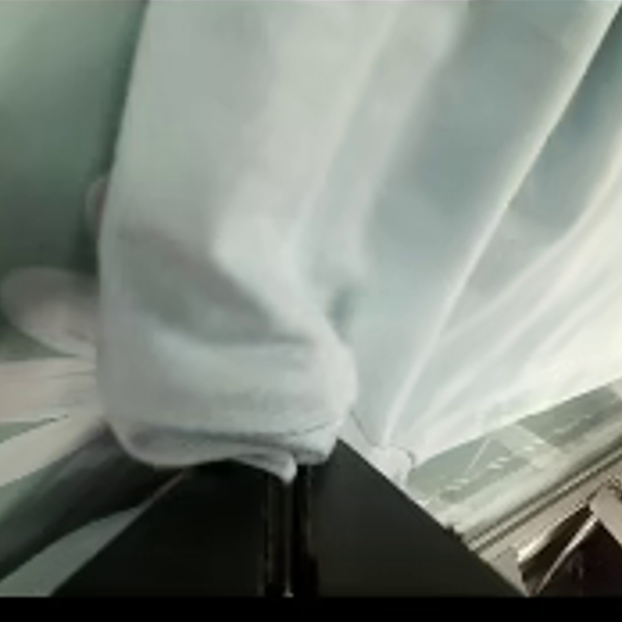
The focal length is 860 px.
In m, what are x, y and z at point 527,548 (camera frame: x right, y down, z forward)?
(0.144, 0.158, 0.573)

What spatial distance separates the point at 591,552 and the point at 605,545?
0.022 meters

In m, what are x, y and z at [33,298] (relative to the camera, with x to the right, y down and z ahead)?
(-0.046, -0.002, 0.141)

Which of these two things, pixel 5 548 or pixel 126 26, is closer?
pixel 126 26

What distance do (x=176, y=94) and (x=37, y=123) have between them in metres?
0.022

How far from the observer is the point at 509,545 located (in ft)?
1.735

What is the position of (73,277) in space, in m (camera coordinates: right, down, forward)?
(-0.040, -0.006, 0.144)

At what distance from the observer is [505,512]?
1.593 feet

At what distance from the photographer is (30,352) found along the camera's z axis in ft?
0.487

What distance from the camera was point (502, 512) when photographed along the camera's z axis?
1.576 feet

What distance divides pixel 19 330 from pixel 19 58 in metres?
0.049

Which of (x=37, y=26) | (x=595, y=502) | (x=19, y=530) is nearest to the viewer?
(x=37, y=26)

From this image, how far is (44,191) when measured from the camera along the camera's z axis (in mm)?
129

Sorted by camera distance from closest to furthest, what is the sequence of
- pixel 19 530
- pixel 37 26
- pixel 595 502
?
pixel 37 26 → pixel 19 530 → pixel 595 502

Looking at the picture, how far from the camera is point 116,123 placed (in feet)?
0.427

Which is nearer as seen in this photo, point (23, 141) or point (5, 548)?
point (23, 141)

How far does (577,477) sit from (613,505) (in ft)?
0.360

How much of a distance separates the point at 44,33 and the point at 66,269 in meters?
0.042

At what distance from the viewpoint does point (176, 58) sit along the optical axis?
12.7 centimetres

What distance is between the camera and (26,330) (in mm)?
144

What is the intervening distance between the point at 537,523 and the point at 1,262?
480 mm

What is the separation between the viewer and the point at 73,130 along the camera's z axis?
126 millimetres
